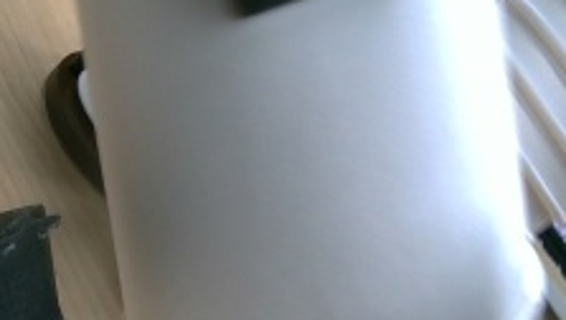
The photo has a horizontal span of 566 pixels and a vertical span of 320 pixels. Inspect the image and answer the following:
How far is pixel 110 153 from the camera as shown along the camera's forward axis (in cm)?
8.1

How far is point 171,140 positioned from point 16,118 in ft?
0.634

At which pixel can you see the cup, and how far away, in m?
(303, 143), 0.069 m

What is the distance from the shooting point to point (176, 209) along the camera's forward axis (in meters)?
0.076

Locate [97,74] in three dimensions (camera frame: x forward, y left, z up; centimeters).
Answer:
(7.8, 2.6, 1.2)

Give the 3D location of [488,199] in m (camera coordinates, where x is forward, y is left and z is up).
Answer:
(0.080, -0.030, -0.006)

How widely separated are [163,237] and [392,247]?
32 millimetres

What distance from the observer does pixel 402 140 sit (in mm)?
71

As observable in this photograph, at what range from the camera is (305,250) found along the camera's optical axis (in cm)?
7.2

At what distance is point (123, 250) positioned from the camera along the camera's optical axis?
0.323ft

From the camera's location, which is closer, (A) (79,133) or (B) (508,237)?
(B) (508,237)

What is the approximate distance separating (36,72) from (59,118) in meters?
0.036

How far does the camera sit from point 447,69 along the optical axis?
0.072 meters

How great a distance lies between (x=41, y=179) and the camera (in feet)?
0.741

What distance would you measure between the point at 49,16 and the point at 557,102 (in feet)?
0.881

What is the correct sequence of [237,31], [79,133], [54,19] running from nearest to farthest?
[237,31] → [79,133] → [54,19]

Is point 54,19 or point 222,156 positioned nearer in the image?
point 222,156

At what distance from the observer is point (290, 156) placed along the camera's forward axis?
0.069 m
